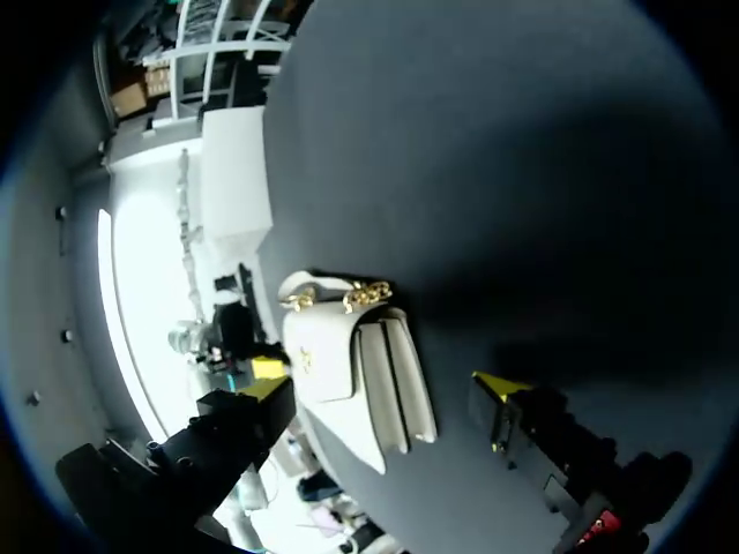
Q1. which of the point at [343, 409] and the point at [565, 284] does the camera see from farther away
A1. point at [343, 409]

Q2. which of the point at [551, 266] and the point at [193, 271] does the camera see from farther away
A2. point at [193, 271]

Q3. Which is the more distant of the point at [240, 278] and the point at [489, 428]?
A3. point at [240, 278]

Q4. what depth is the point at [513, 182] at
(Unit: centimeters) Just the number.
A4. 9.5

